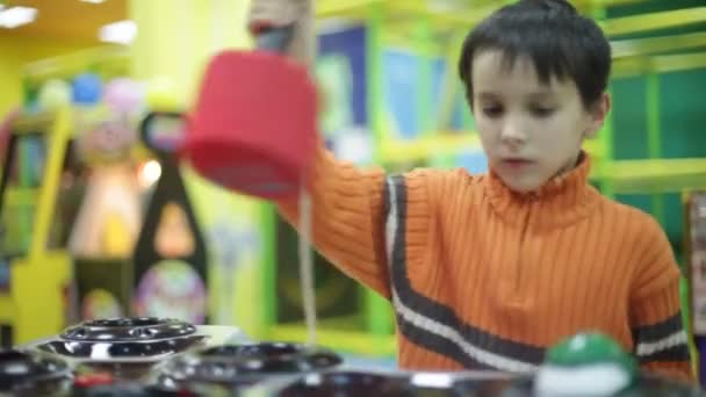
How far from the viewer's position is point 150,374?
1.90ft

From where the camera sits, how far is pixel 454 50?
3.32 m

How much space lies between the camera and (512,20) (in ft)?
2.23

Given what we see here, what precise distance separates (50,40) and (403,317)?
19.5ft

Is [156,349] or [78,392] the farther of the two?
[156,349]

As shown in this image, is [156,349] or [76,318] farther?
[76,318]

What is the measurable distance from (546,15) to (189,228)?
2046 mm

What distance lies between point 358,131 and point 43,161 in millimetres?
1091

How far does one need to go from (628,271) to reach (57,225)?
2.68 meters

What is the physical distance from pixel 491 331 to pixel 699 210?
2.09 ft

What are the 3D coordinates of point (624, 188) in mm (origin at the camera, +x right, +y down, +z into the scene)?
(1032, -38, 3439)

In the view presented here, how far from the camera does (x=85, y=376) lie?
1.89ft

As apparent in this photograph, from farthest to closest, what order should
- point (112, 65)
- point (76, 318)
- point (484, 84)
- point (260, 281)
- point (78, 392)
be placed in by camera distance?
point (112, 65) > point (260, 281) > point (76, 318) > point (484, 84) > point (78, 392)

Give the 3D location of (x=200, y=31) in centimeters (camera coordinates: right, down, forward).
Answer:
(-53, -58, 316)

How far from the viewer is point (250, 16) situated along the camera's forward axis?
1.77 ft

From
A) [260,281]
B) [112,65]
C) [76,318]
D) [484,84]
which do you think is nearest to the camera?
[484,84]

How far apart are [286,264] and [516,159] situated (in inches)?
107

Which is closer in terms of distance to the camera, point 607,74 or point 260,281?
point 607,74

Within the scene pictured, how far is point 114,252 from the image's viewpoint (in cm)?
284

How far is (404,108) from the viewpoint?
3.25m

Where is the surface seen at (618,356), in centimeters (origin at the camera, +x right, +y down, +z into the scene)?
(13, 8, 44)

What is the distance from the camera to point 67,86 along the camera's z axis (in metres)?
3.69

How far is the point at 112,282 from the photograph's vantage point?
2.74 m
